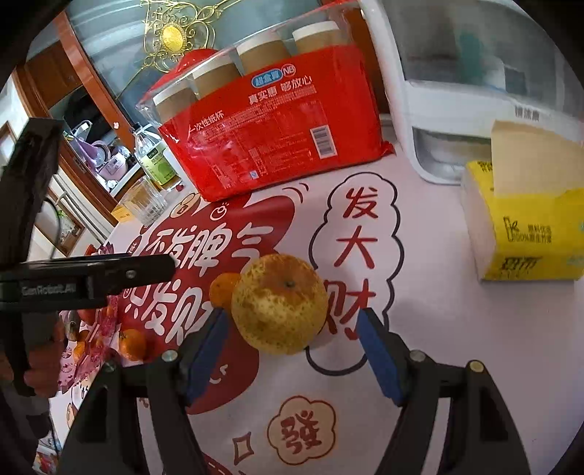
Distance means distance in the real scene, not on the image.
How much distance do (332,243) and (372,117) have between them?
0.16m

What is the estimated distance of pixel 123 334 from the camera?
192mm

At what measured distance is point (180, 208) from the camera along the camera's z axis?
1.283 feet

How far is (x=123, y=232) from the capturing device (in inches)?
19.23

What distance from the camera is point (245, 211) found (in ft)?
0.96

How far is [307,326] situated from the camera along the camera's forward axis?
0.13m

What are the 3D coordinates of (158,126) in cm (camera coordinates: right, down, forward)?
(-19.3, -17.9, 24.0)

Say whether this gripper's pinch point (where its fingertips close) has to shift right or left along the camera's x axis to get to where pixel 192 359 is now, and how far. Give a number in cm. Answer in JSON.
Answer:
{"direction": "left", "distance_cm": 3.9}

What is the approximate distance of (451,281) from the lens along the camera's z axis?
14.1 cm

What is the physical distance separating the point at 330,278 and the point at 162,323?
0.668 ft

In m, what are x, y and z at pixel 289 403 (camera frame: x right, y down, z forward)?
(-0.003, 0.109, 0.135)

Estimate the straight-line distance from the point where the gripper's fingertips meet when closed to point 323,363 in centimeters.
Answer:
5.1

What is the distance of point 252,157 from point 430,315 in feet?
0.85

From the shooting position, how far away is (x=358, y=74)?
181 millimetres

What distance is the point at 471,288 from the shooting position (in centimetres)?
13.0

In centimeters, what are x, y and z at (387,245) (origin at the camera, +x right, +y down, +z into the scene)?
(8.3, -0.6, 18.4)

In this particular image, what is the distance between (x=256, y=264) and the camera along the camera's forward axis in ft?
0.49

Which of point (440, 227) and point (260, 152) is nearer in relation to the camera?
point (440, 227)

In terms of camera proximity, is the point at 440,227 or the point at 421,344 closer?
the point at 421,344

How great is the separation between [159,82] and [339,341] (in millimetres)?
382

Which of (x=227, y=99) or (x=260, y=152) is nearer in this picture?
(x=227, y=99)

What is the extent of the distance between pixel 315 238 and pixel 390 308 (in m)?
0.10

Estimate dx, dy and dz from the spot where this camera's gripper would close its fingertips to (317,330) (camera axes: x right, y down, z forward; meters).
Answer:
(0.015, 0.015, 0.010)

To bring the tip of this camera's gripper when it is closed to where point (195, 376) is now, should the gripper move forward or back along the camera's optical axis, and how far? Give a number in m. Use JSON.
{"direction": "back", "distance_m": 0.061}

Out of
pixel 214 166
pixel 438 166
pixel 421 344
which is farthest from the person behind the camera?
pixel 214 166

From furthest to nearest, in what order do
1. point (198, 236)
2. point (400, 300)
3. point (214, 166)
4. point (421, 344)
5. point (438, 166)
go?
point (198, 236), point (214, 166), point (438, 166), point (400, 300), point (421, 344)

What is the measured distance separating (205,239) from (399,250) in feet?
0.79
